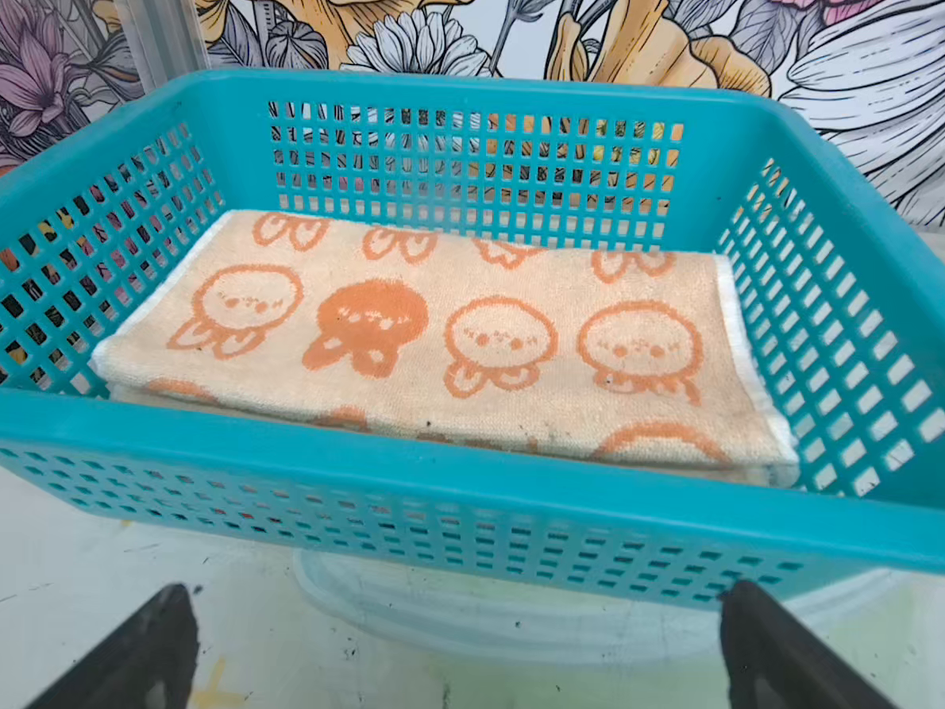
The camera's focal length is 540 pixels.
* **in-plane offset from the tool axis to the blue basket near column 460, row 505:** 0.001 m right and 0.001 m up
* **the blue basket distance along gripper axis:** 0.025 m
